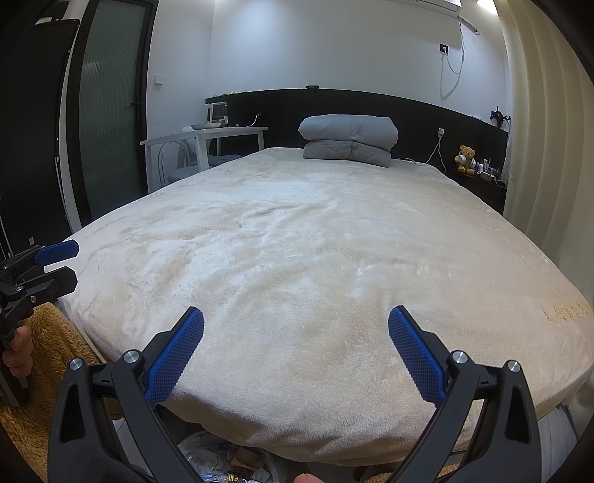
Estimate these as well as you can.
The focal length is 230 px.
1. What depth does the camera see the white desk at <202, 150> at, in metres? Return JSON.
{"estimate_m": 1.18}
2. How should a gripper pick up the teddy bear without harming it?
Gently, around its soft body.
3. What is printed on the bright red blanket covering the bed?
The blanket is cream, not red.
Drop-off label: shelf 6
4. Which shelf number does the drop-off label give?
The label gives shelf 6.
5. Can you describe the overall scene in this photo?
A bedroom is seen from the foot of a large bed with a pale, fluffy cover and grey bedding stacked near a dark headboard. A light-coloured table stands to the left, and a small teddy bear sits on the right beside a curtain. Gripper jaws with blue pads reach in from the bottom of the view.
6. Distance, the white desk at <202, 150> to the point at <235, 136>, in metres? Return JSON.
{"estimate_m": 0.98}
7. is the camera less than 3 m away from the point at <127, 144>
Return JSON.
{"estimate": true}
